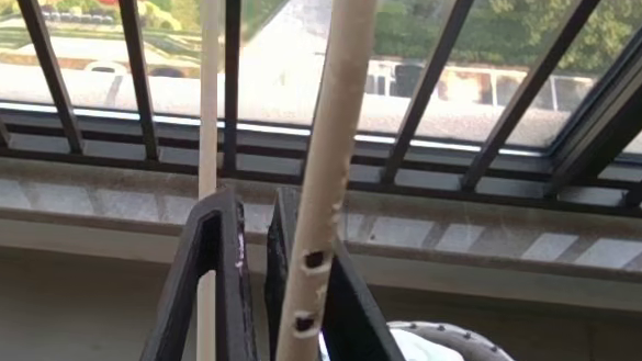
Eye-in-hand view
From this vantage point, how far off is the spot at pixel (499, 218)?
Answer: 48.5 in
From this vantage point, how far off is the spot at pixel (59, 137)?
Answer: 44.5 in
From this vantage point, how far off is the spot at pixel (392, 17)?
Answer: 35.4 in
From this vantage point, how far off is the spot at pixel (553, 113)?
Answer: 43.9 in
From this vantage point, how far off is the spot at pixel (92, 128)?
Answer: 44.9 in
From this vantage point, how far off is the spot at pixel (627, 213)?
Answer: 47.8 in
